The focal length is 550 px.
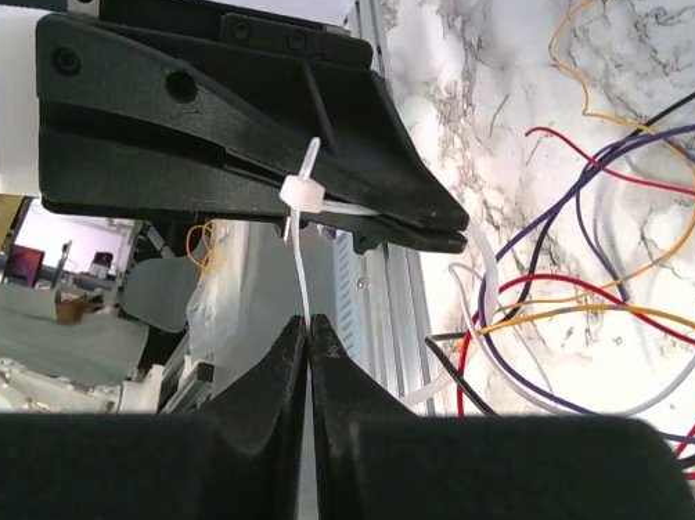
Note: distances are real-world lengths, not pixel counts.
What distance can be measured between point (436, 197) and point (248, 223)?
760 mm

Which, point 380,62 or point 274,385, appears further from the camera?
point 380,62

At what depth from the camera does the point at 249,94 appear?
6.51 inches

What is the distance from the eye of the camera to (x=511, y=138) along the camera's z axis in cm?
36.0

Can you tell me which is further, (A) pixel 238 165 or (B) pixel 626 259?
(B) pixel 626 259

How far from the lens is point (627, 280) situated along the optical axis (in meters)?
0.257

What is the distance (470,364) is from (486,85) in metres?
0.206

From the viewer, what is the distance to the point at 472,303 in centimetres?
34.7

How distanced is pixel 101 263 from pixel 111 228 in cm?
27.9

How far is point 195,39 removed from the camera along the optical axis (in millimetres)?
155

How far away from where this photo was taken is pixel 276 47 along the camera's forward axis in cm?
17.0

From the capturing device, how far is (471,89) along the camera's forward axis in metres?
0.419

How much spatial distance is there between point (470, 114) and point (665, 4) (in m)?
0.147

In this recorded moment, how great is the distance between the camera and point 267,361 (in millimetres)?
105

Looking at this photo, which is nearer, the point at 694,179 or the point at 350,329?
the point at 694,179

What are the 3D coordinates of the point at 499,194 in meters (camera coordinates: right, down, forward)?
(0.097, -0.042, 0.355)

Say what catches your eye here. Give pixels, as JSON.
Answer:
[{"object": "wires", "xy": [521, 318]}]

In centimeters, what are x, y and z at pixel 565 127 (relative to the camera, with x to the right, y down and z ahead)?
(12.6, -7.6, 32.0)
